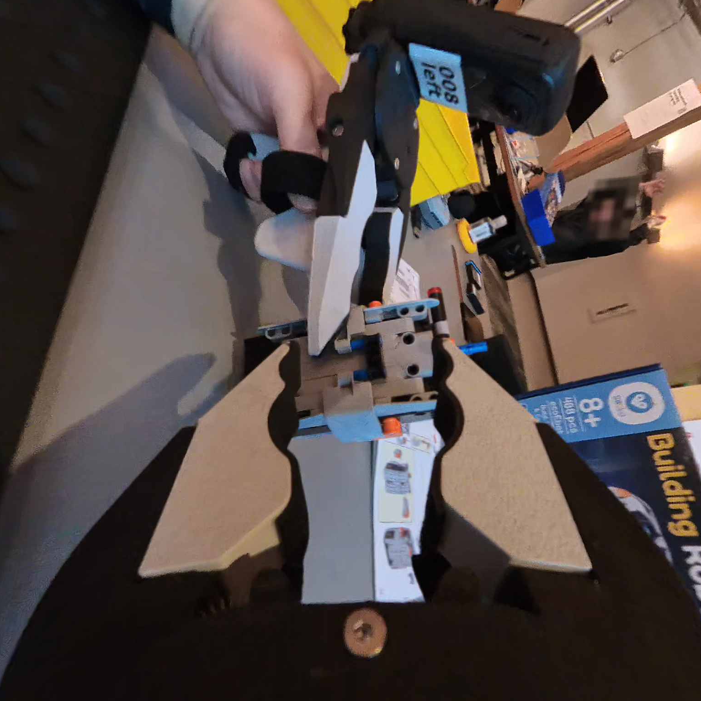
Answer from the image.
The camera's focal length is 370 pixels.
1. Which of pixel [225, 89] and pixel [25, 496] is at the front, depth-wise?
pixel [25, 496]
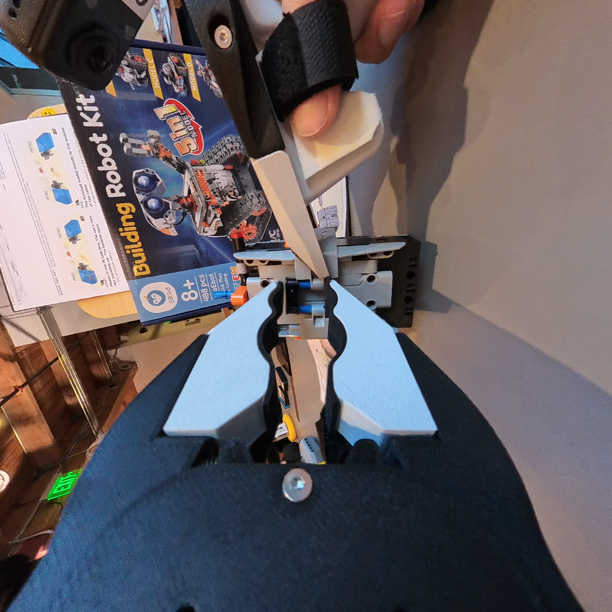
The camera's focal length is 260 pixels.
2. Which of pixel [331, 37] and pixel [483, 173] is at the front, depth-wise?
pixel [331, 37]
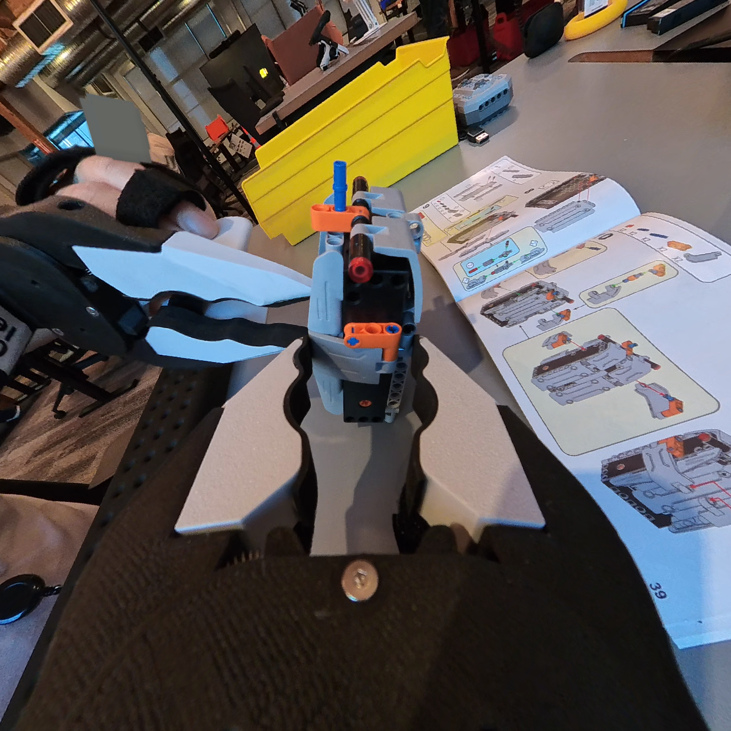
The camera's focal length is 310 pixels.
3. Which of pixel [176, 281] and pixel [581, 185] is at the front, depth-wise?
pixel [176, 281]
